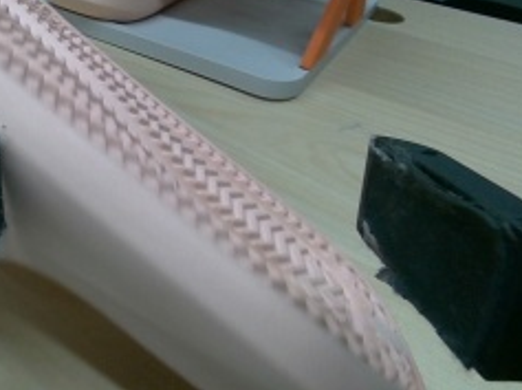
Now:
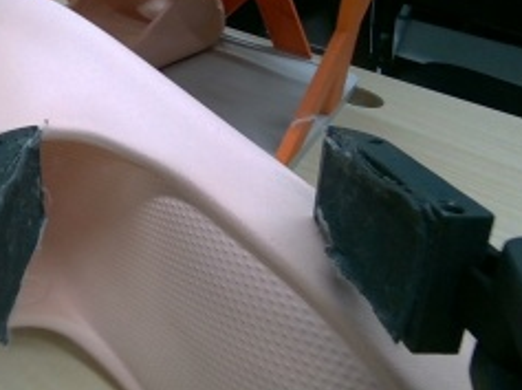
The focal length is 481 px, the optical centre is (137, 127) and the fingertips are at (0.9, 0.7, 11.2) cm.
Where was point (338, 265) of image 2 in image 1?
[364, 48]
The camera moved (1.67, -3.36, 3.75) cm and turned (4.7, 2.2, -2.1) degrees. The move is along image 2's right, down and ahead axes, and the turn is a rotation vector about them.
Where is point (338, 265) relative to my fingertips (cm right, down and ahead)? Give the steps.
Match in image 1: (364, 48)
Lens distortion: small
With the camera's turn undone = (364, 48) rotated by (-4.7, -2.2, 2.1) degrees = (342, 97)
Parallax in y = 97 - 265 = -168 px
Pixels from centre = 97 - 127 = -30 px
Depth = (focal length * move down - pixels from centre * move ahead) / parallax = (481 * (-3.36) - (-30) * 3.75) / (-168) = (-1616.16 - (-112.5)) / (-168) = -1503.66 / (-168) = 9.0 cm
Right of the camera = (x - centre x) * depth / focal length = (338 - 137) * 9.0 / 481 = 3.8 cm
Down from the camera = (y - centre y) * depth / focal length = (265 - 127) * 9.0 / 481 = 2.6 cm
Offset = (right, down, depth) - fingertips = (3.8, 2.6, 9.0) - (0.9, 0.7, 11.2) = (2.9, 1.9, -2.2) cm
Between the fingers? maybe
